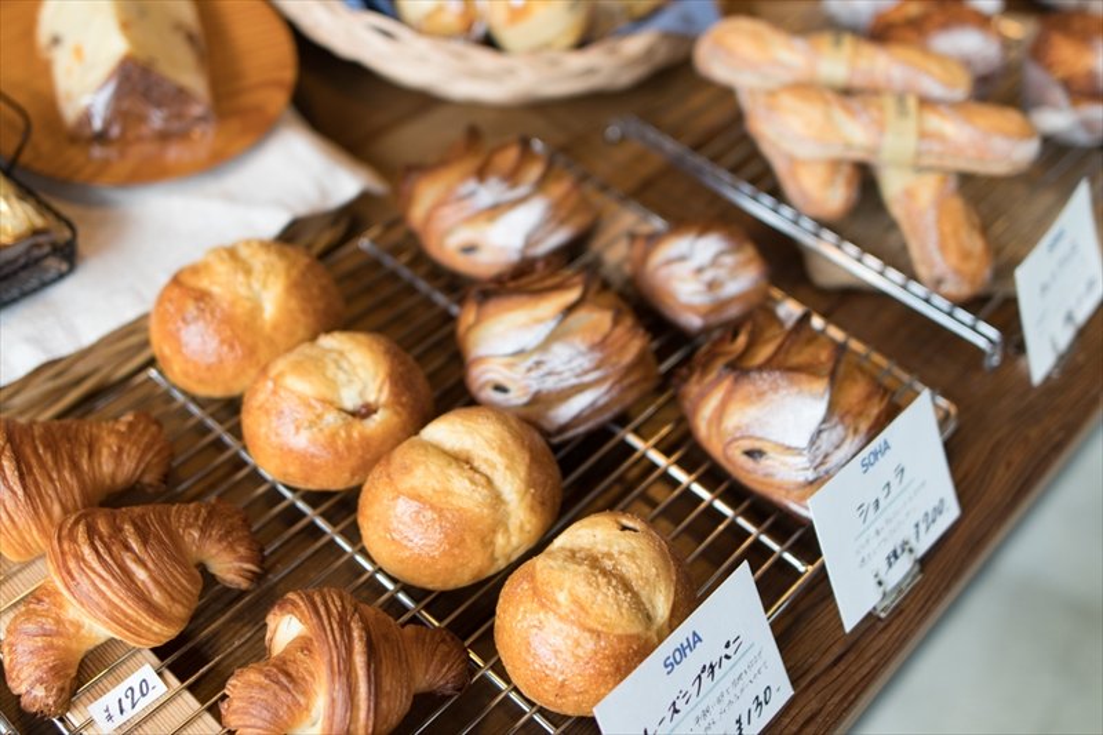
Query: What's the price card at x=885, y=509's width? Roughly is fine.
Result: approximately 2 inches
Query: Can I get the width of the dark pastry in basket at x=781, y=406? Roughly is fine.
Result: approximately 3 inches
Query: which is deeper the dark pastry in basket at x=781, y=406 or the scored bread roll at x=877, y=126
Result: the scored bread roll
Query: Jaw opening for the round bread roll at x=461, y=499? Roughly is fine.
Result: approximately 3 inches
Query: Guess the length of the scored bread roll at x=877, y=126. Roughly is fine.
Result: approximately 6 inches
Query: How far back from the lens is the round bread roll at x=461, y=499? Roughly is fine.
Result: approximately 28 inches
Query: Measure the price card at x=885, y=509 for me, longest side. Roughly is fine.
Result: approximately 4 inches
